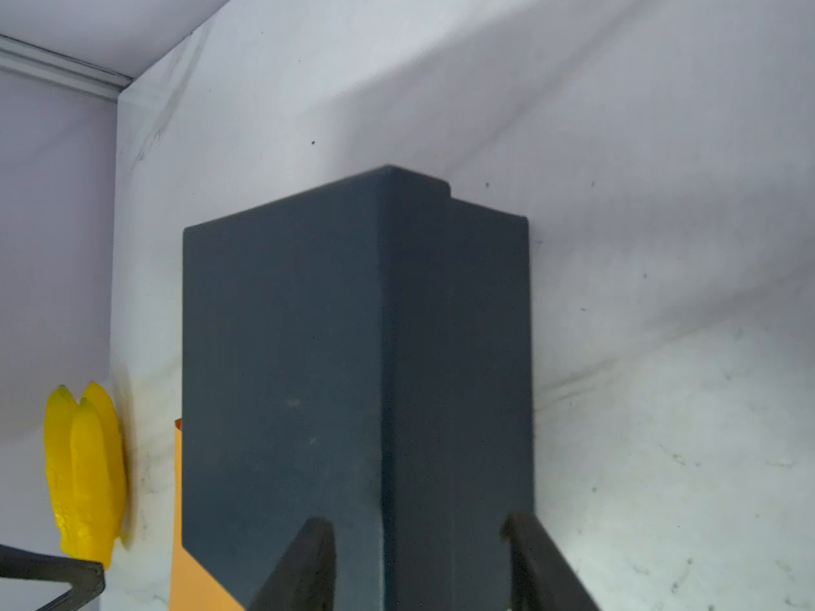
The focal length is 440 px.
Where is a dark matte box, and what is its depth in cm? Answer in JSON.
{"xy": [356, 291], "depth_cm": 11.0}
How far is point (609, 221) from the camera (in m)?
0.143
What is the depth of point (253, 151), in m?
0.311
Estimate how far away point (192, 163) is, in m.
0.390
